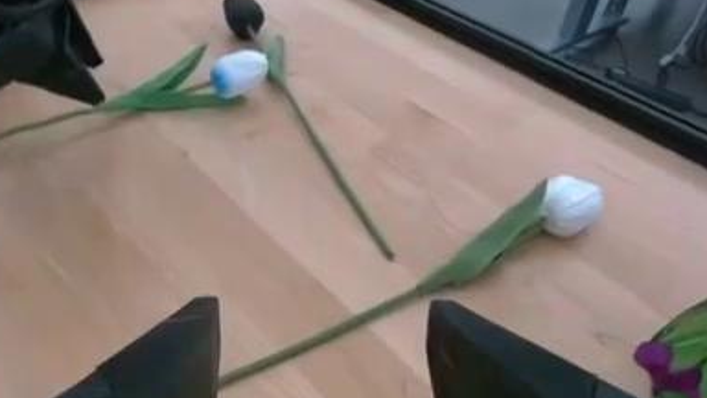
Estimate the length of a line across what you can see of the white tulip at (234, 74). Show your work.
Actual span: about 4.8 cm
Endpoints: (210, 82), (268, 63)
Span in the image = sqrt((268 - 210)^2 + (82 - 63)^2) = 61 px
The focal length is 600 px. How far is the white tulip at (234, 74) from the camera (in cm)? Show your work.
Distance from the camera = focal length * actual span / span in the image = 600 * 4.8 / 61 = 47.2 cm
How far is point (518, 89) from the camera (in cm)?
50.8
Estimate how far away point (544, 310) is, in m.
0.336
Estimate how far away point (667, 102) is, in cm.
205.0
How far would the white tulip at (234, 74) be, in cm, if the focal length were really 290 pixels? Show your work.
Distance from the camera = focal length * actual span / span in the image = 290 * 4.8 / 61 = 22.8 cm
